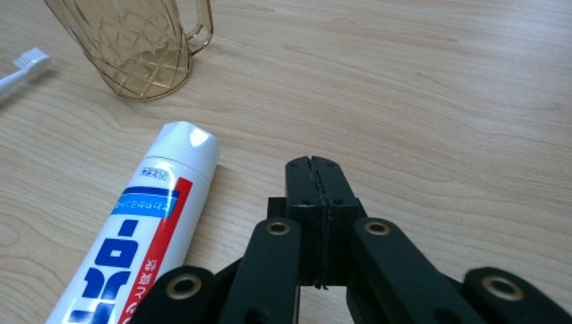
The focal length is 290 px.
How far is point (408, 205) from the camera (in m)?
0.168
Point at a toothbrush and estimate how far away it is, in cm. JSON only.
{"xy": [33, 61], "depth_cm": 25.0}
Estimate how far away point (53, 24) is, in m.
0.308
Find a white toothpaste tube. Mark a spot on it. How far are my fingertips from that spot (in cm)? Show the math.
Where the fingertips would meet: at (308, 178), depth ≈ 11.2 cm
White toothpaste tube: at (139, 246), depth ≈ 13.0 cm
Forward = object depth − fingertip depth = 13.0 − 11.2 = 1.8 cm
Right of the fingertips ≈ -7.4 cm
Down from the fingertips ≈ 3.1 cm
Distance = √(forward² + right² + down²) = √(1.8² + (-7.4)² + 3.1²) = 8.2 cm
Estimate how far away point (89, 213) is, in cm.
17.6
